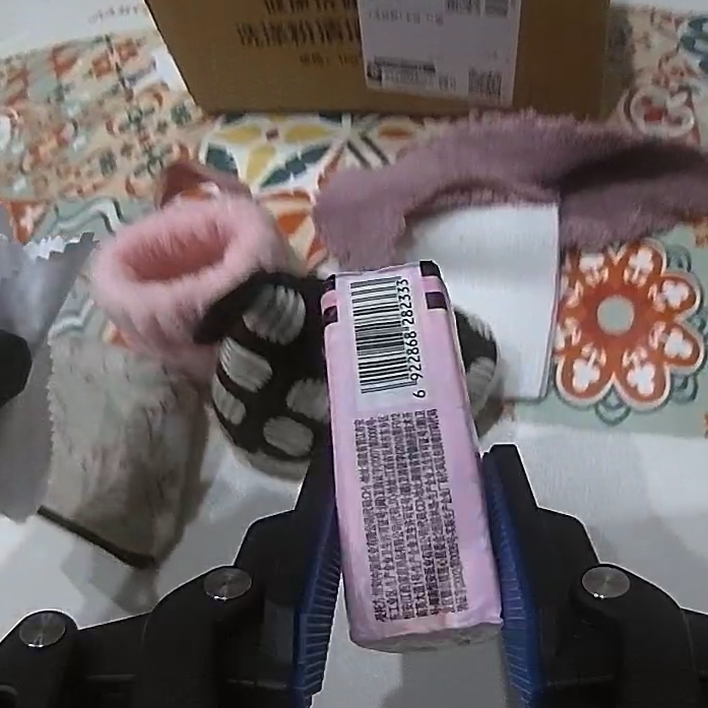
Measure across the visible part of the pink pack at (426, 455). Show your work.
Actual size ≈ 2.4 cm
Edges: (333, 466), (479, 449)
Apparent size = sqrt((479 - 333)^2 + (466 - 449)^2) = 147 px
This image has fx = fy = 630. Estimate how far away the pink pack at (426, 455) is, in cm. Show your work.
Distance from the camera = focal length * actual size / apparent size = 630 * 2.4 / 147 = 10.3 cm
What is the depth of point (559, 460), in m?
0.208
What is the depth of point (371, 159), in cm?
30.4
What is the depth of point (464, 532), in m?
0.091
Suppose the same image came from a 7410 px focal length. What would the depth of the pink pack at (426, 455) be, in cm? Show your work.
Distance from the camera = focal length * actual size / apparent size = 7410 * 2.4 / 147 = 121.0 cm
